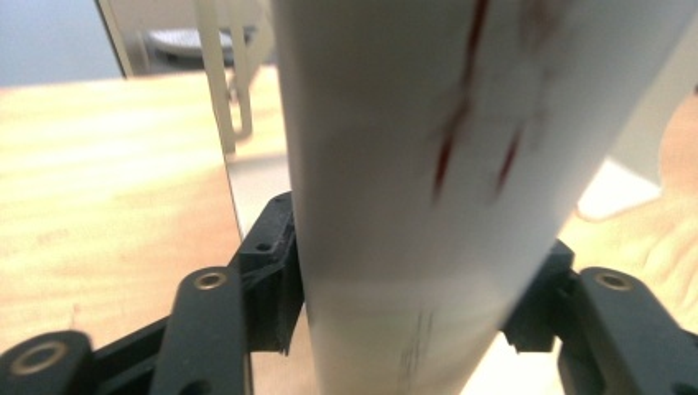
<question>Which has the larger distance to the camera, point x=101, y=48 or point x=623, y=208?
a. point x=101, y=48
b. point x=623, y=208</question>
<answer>a.</answer>
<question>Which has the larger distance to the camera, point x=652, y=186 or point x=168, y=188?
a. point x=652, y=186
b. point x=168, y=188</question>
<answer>a.</answer>
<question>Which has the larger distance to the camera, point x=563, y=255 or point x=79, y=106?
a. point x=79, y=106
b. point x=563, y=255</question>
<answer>a.</answer>
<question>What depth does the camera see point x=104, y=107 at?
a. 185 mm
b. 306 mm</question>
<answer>b.</answer>
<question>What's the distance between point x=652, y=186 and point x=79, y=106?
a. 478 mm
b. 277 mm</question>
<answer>a.</answer>
